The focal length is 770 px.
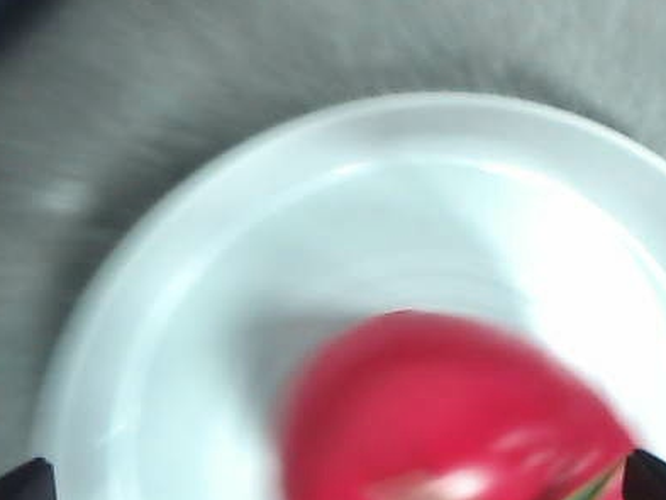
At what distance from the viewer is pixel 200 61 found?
18.2cm

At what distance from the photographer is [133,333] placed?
7.06 inches

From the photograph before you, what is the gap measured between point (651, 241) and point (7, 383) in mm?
159

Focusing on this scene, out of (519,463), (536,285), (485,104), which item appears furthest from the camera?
(536,285)

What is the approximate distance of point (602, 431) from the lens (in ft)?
0.500

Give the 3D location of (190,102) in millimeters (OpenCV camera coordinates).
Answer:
(-33, -34, 183)

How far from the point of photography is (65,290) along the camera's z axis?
18.6 cm

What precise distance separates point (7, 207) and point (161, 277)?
0.133 ft

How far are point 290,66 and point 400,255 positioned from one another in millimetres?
51

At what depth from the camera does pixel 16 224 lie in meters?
0.184

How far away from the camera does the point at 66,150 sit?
0.598 feet

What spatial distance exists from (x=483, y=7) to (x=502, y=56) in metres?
0.012

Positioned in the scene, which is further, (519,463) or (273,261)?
(273,261)

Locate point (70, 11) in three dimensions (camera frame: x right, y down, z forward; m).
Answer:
(-0.059, -0.054, 0.179)

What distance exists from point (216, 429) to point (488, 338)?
2.88 inches

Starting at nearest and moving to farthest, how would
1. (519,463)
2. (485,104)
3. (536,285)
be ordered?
1. (519,463)
2. (485,104)
3. (536,285)

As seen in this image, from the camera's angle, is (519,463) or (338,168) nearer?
(519,463)

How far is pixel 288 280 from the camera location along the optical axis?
0.185m

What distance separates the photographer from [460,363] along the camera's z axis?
151mm

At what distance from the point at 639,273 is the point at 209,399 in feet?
0.361

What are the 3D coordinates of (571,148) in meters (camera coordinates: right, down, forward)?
(0.054, -0.023, 0.175)

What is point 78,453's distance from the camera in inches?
7.09
